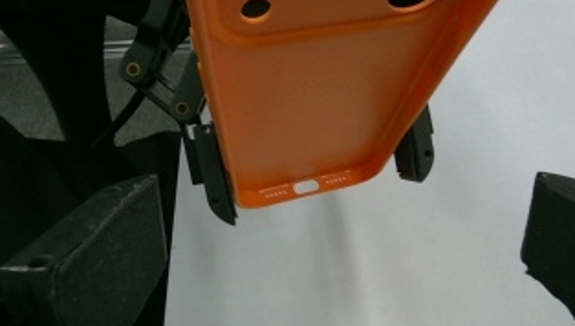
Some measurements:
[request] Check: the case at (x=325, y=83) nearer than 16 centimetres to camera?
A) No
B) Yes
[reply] B
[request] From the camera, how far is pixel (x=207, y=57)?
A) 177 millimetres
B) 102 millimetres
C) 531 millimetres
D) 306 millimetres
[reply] B
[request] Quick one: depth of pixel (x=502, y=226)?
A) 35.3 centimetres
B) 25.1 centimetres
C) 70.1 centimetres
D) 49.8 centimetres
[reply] B
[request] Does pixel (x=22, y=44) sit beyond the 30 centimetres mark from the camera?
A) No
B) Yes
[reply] B
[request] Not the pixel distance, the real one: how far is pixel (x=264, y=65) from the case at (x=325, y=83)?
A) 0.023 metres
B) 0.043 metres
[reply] A
